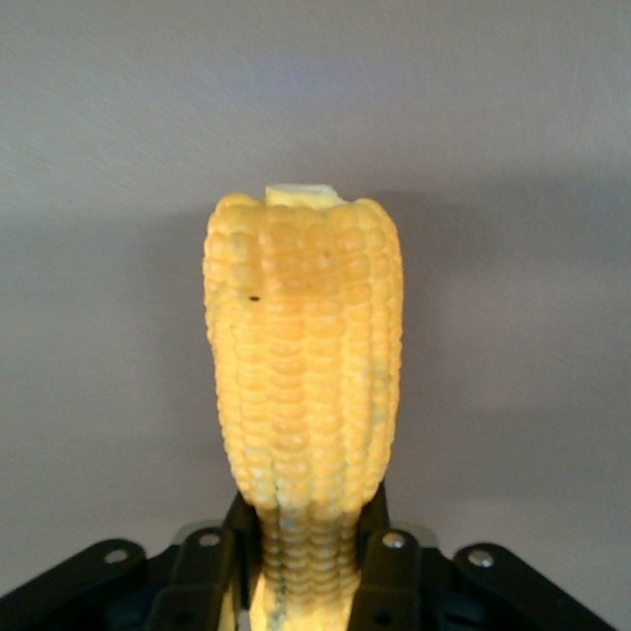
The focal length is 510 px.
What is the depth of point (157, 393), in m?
0.18
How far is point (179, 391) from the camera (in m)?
0.18
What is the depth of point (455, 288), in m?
0.17
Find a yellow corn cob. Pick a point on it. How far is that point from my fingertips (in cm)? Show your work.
Where the fingertips would meet: pixel (316, 502), depth ≈ 16.4 cm
Yellow corn cob: pixel (301, 262), depth ≈ 10.2 cm
Forward = object depth - fingertip depth = 10.2 - 16.4 = -6.2 cm
Right of the fingertips ≈ 0.1 cm
Down from the fingertips ≈ -7.1 cm
Distance = sqrt(forward^2 + right^2 + down^2) = sqrt((-6.2)^2 + 0.1^2 + (-7.1)^2) = 9.4 cm
